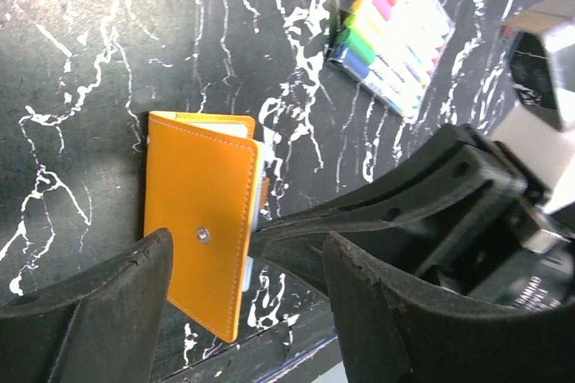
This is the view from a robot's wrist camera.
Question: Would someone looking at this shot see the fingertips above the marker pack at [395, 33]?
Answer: no

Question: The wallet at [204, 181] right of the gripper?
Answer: no

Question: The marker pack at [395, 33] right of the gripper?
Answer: yes

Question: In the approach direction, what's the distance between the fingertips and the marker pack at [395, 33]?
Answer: 20.5 centimetres

